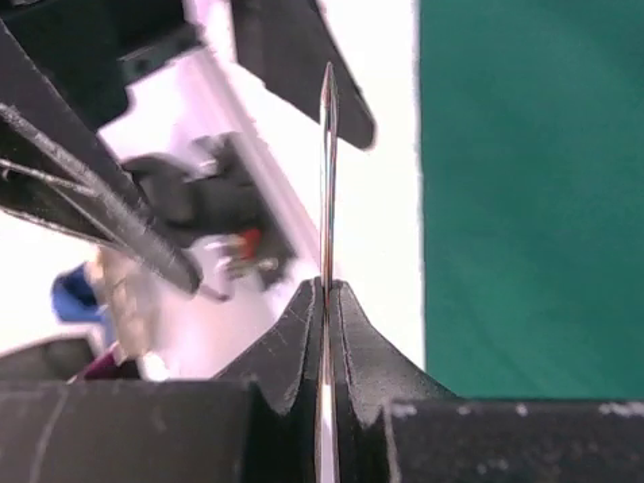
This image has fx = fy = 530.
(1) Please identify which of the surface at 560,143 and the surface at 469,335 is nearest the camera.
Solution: surface at 560,143
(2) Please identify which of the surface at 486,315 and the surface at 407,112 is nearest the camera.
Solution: surface at 486,315
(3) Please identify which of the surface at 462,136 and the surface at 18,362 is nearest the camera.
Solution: surface at 462,136
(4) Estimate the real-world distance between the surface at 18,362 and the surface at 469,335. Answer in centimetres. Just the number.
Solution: 243.9
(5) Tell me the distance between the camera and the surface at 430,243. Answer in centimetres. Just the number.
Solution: 38.0
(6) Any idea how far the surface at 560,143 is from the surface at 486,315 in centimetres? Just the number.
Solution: 11.7
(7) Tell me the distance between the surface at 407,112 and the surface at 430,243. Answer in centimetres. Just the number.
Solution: 10.0
